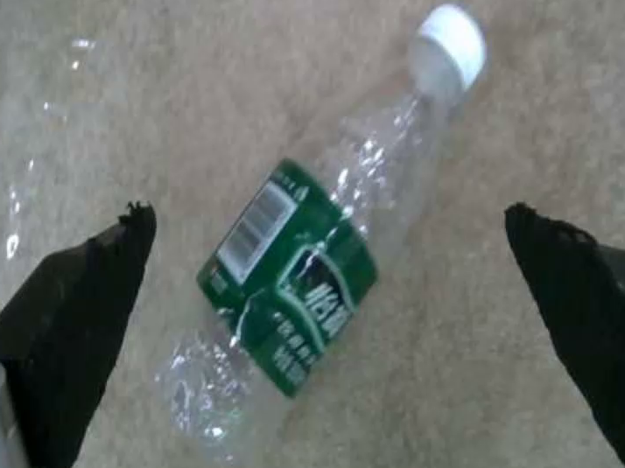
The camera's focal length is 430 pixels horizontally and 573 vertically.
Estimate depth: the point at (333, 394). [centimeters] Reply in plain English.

20.9 cm, roughly.

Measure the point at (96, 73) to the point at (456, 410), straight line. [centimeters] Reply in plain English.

About 23.2 cm.

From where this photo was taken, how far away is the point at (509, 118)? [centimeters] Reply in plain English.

Maybe 22.3 cm.

